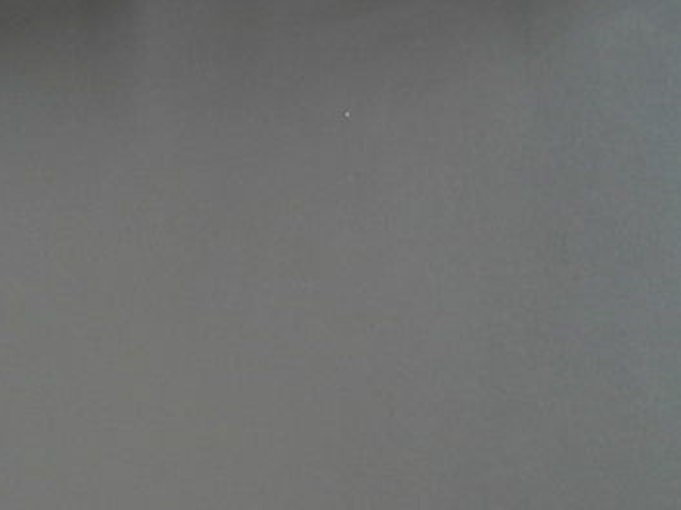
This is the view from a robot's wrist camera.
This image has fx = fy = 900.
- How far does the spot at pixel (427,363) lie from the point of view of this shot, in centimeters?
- 37.2 centimeters
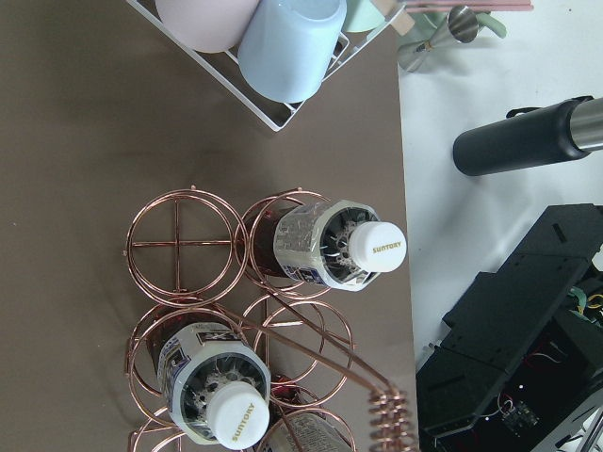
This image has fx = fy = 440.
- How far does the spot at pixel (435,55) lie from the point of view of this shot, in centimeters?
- 65.1 centimeters
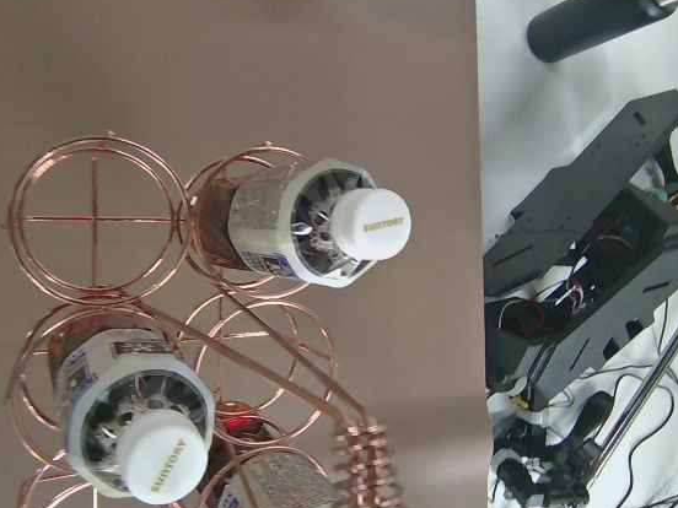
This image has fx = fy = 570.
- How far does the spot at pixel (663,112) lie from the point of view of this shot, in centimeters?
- 72.5 centimeters
